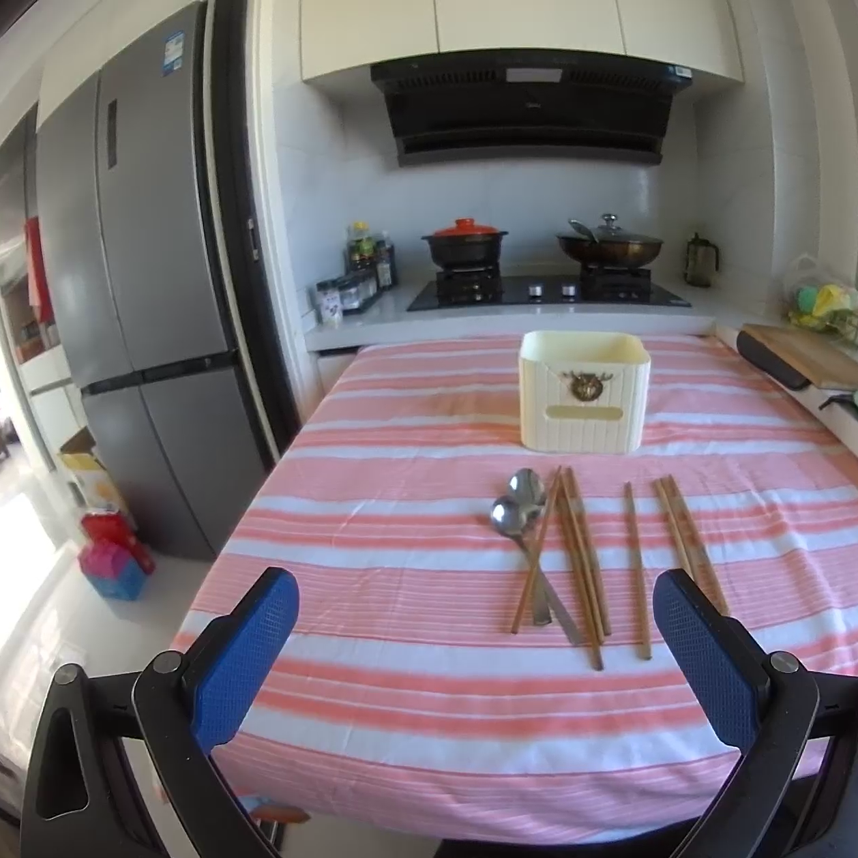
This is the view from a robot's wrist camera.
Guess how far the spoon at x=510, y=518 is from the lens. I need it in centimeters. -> About 42.1 centimeters.
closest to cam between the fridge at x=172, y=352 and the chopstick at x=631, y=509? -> The chopstick.
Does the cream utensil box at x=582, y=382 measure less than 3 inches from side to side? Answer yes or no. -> No.
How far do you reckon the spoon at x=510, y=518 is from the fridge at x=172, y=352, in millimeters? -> About 1064 millimeters.
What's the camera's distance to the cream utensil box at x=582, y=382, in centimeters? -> About 48.3 centimeters.
